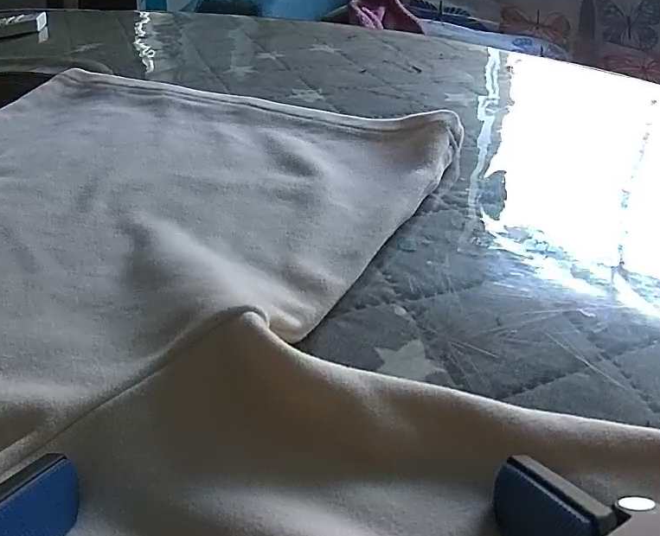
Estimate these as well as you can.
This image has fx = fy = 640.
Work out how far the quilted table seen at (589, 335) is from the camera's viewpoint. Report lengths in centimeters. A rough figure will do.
Around 21 cm.

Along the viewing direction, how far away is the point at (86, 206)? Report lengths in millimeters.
Around 264 mm.

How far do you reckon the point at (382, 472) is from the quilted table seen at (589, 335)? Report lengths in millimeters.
Around 101 mm.

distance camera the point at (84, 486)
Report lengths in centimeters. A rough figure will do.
Around 14 cm.

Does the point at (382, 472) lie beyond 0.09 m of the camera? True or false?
True.

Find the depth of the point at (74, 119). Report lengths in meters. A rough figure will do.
Around 0.35 m.

